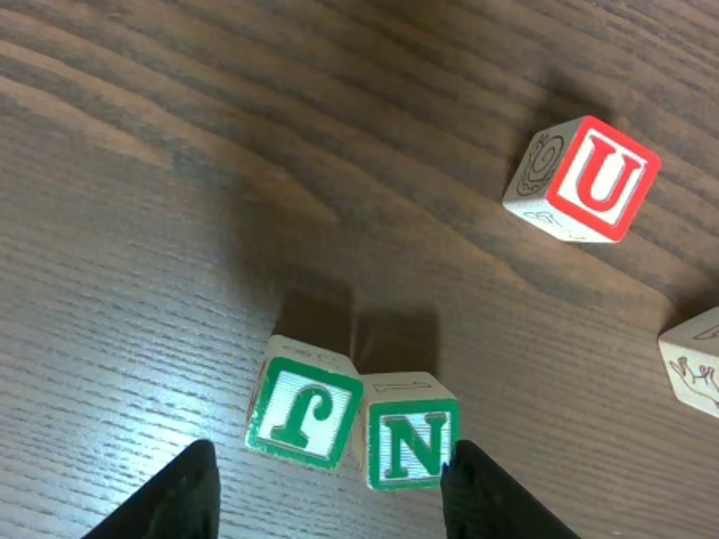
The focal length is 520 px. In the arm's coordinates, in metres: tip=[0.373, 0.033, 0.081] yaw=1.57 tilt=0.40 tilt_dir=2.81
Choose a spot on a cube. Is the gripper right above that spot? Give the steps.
Cube: at (308, 396)
Spot straight below the gripper: (296, 385)
Error right in the picture ≈ 0.003 m
Error up in the picture ≈ -0.004 m
Picture right, in the arm's axes = (cos(yaw), sin(yaw)) = (cos(1.57), sin(1.57)) = (0.001, 1.000)
Picture up, in the arm's axes = (-sin(yaw), cos(yaw)) = (-1.000, 0.001)
Move = error right × picture right + error up × picture up = 0.003 × (0.001, 1.000) + (-0.004) × (-1.000, 0.001) = (0.004, 0.003) m
New position = tip + move = (0.373, 0.033) + (0.004, 0.003) = (0.377, 0.036) m
Length of the move = √(0.004² + 0.003²) = 0.005 m
Lined up (within 0.02 m)? 0.005 < 0.02, so yes
